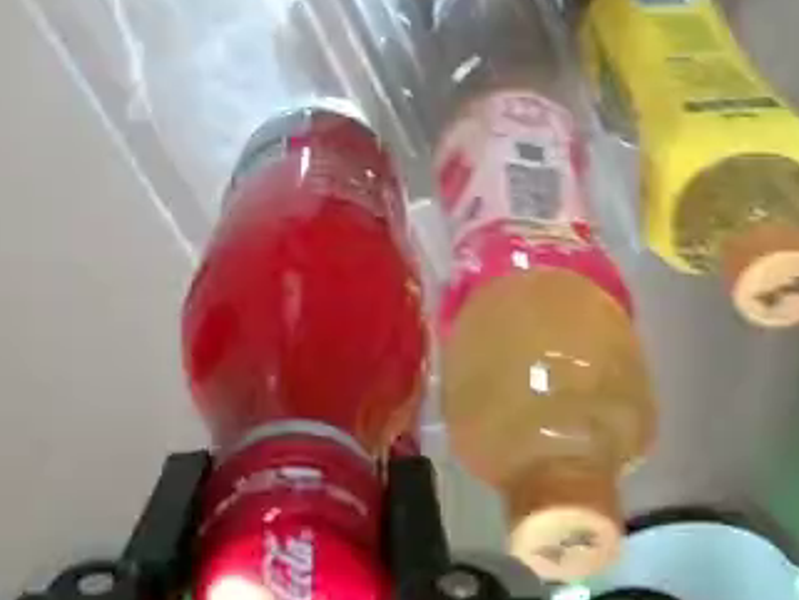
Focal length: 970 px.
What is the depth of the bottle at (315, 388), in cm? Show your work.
Real span ≈ 4.4 cm
Edges: (190, 388), (421, 388)
Span in the image = 421 − 190 = 231 px
Depth = focal length × real span / span in the image = 970 × 4.4 / 231 = 18.5 cm
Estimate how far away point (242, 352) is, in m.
0.176
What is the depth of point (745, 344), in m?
0.580
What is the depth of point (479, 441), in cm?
28.0
